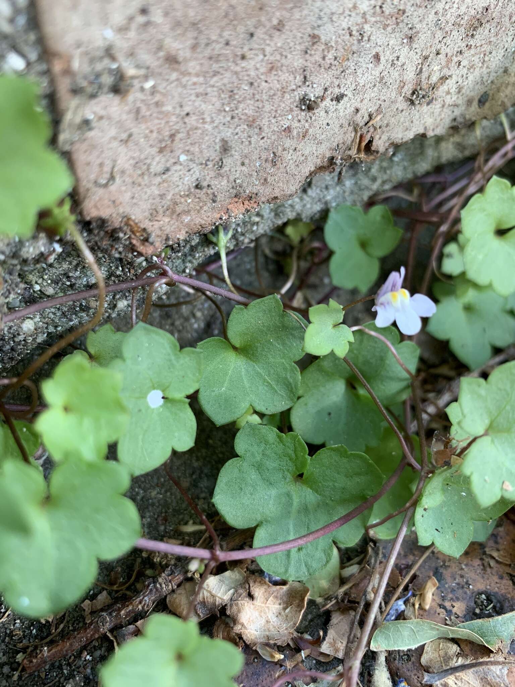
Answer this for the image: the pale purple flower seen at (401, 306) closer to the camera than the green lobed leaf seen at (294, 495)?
no
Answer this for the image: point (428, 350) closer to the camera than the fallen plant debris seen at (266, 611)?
no
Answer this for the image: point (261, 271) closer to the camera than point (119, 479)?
no
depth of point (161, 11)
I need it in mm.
It's about 116 millimetres away.
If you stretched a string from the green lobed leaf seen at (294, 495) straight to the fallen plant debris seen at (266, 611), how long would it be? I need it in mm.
Looks like 22 millimetres.
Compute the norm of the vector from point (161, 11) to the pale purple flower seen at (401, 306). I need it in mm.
About 80 millimetres, straight-line.
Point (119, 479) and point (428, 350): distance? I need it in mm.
107 millimetres or so.
